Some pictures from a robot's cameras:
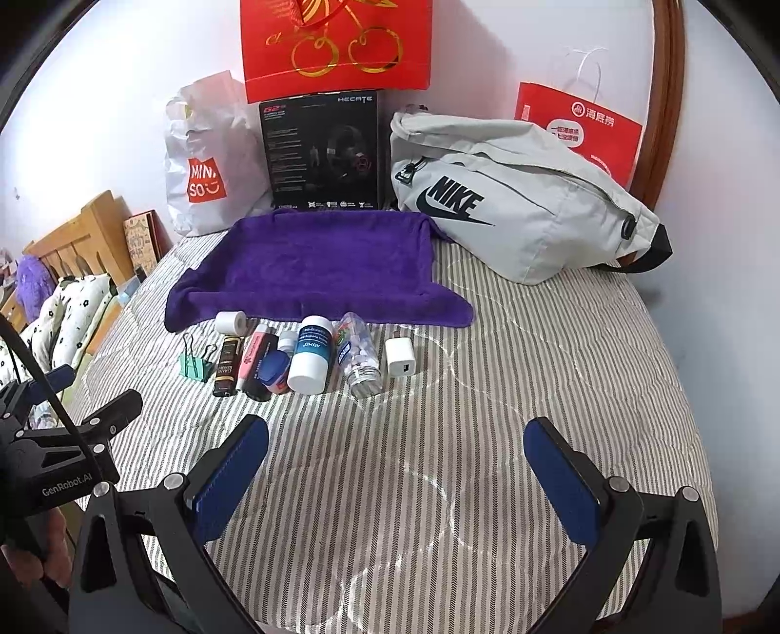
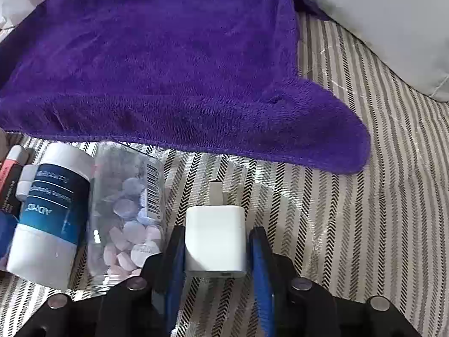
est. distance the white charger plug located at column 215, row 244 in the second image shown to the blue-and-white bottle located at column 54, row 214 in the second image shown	0.08 metres
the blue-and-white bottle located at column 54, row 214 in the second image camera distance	0.11 metres
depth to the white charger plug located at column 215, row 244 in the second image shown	0.10 metres
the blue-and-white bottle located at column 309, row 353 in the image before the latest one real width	0.04 metres
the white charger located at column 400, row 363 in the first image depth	0.28 metres
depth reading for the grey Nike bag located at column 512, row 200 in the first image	0.33 metres
